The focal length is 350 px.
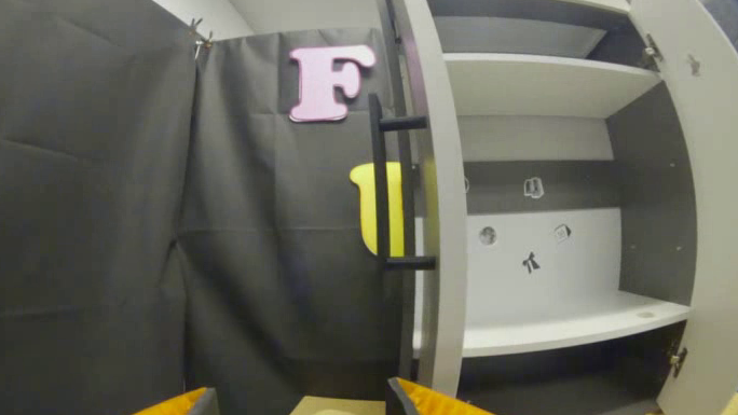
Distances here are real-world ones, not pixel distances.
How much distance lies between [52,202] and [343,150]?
79.4 cm

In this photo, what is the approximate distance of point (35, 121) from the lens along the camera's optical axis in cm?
44.3

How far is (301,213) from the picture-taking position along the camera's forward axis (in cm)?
97.0

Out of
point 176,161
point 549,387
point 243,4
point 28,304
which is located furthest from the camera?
point 243,4

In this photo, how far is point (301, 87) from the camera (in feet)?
3.541

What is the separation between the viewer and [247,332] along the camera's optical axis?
896mm

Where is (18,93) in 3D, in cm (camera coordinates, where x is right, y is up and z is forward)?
(-69.6, 28.8, 39.2)

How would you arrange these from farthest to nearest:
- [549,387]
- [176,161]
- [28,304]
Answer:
[176,161]
[549,387]
[28,304]

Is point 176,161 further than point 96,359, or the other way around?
point 176,161

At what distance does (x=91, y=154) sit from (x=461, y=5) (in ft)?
2.921

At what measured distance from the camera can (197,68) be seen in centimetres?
110.6

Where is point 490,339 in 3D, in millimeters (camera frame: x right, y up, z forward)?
(186, -213, 453)

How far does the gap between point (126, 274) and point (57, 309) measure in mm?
231

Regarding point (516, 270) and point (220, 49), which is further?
point (220, 49)

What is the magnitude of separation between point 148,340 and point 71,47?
89.7 cm

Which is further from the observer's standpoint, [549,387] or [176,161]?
[176,161]

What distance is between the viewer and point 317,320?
905 mm

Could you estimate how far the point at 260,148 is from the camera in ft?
3.348

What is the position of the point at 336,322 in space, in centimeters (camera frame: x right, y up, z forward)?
(-8.1, -36.2, 90.4)

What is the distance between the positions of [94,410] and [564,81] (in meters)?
1.238

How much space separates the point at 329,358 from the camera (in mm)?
883

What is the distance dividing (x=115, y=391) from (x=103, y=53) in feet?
3.317

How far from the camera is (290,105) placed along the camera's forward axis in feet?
3.463
